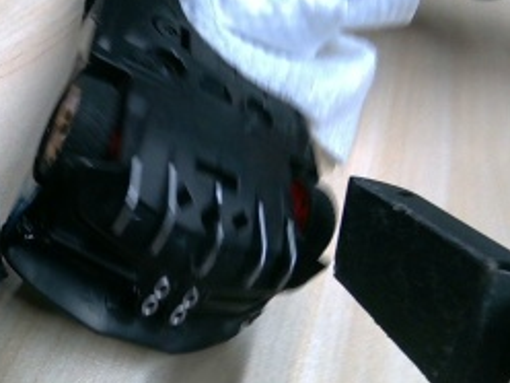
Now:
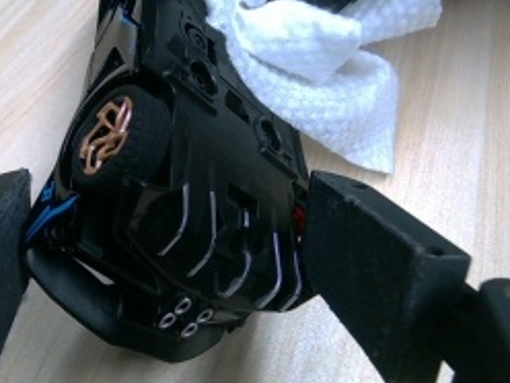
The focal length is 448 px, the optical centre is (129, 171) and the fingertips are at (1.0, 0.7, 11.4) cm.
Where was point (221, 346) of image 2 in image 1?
[232, 342]
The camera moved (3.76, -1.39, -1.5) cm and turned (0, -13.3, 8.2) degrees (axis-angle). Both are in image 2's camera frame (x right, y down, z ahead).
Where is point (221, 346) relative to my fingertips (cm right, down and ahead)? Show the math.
In image 1: (232, 342)
Lens distortion: small
With the camera's turn undone = (232, 342) rotated by (0, 13.3, -8.2) degrees = (376, 332)
Parallax in x = 376 - 221 = 155 px
Pixels from centre = 376 - 129 = 247 px
Depth = (focal length * move right - pixels from centre * move ahead) / parallax = (448 * 3.76 - 247 * (-1.5)) / 155 = (1684.48 - (-370.5)) / 155 = 2054.98 / 155 = 13.3 cm
Right of the camera = (x - centre x) * depth / focal length = (221 - 129) * 13.3 / 448 = 2.7 cm
Down from the camera = (y - centre y) * depth / focal length = (346 - 171) * 13.3 / 448 = 5.2 cm
Offset = (right, down, depth) - fingertips = (2.7, 5.2, 13.3) - (1.0, 0.7, 11.4) = (1.7, 4.5, 1.9) cm
Would the fingertips close on that exact spot? no
